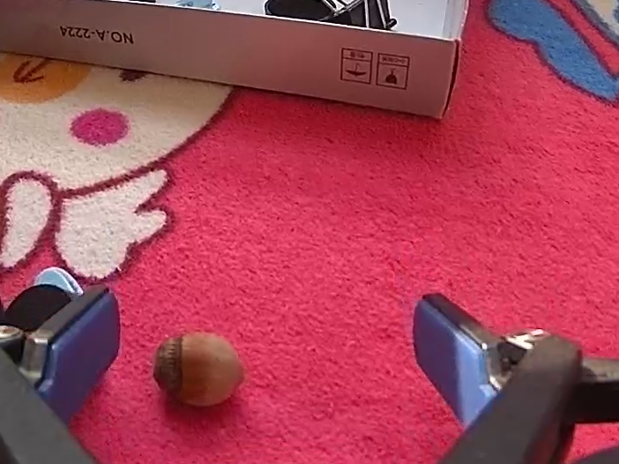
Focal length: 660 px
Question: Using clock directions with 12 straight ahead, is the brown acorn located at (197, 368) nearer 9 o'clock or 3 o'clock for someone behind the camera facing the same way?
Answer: 9 o'clock

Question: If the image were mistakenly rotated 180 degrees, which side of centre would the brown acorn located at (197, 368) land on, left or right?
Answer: Right

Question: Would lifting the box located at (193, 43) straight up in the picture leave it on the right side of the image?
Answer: No

